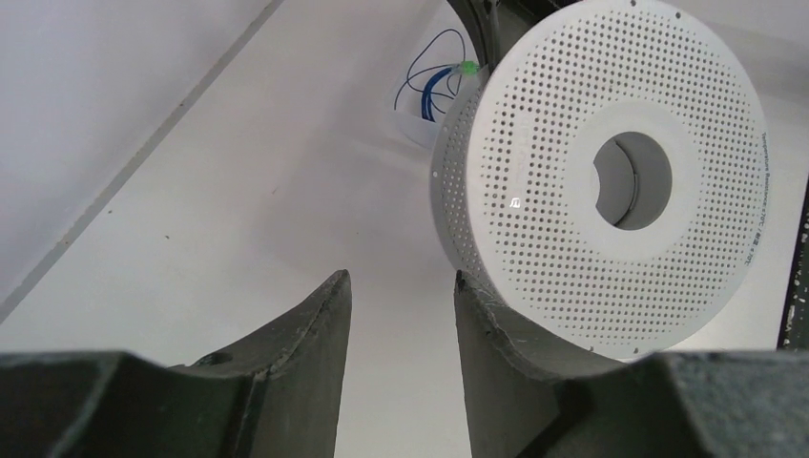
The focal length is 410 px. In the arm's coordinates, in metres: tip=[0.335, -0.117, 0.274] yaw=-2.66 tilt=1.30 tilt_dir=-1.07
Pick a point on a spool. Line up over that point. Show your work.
Spool: at (611, 197)
Going straight down, the gripper lands at: (429, 362)
Offset right in the image ≈ 0.121 m
Offset up in the image ≈ 0.076 m
Image right, in the arm's axes = (cos(yaw), sin(yaw)) = (cos(-2.66), sin(-2.66)) = (-0.886, -0.463)
Image up, in the arm's axes = (-sin(yaw), cos(yaw)) = (0.463, -0.886)
Move = offset right × image right + offset up × image up = 0.121 × (-0.886, -0.463) + 0.076 × (0.463, -0.886) = (-0.072, -0.123) m
New position = tip + move = (0.335, -0.117) + (-0.072, -0.123) = (0.263, -0.240) m
Length of the move = √((-0.072)² + (-0.123)²) = 0.143 m
Already lined up (within 0.02 m)? 0.143 ≥ 0.02, so no
